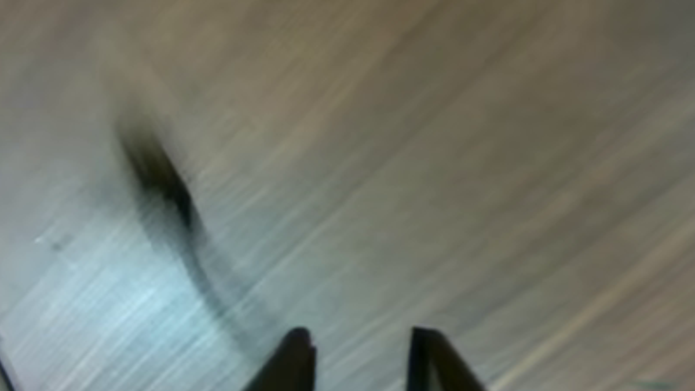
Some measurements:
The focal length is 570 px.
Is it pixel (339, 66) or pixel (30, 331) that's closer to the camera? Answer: Pixel (339, 66).
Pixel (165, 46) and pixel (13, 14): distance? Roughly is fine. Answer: 7 cm.
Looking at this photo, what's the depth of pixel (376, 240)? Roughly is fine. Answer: 22 cm.
